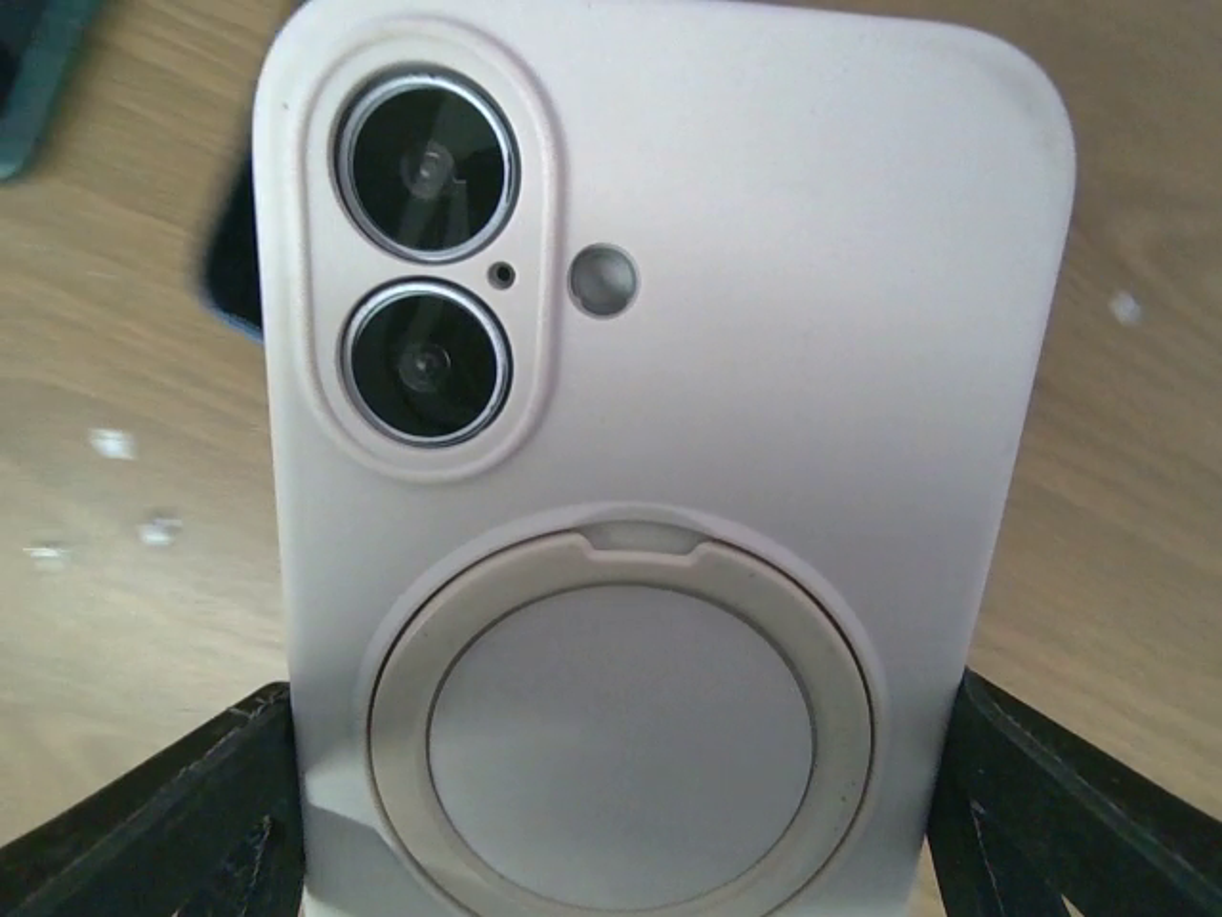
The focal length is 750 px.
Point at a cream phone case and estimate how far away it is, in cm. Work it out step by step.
Pixel: (631, 639)
Edge pixels: (275, 458), (1012, 458)
Apparent size = 1012 − 275 = 737 px
Physical size ≈ 7.3 cm
Distance from the camera = focal length × physical size ÷ apparent size = 750 × 7.3 ÷ 737 = 7.4 cm
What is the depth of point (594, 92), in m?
0.064
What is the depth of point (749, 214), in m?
0.067
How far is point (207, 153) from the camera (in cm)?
15.8
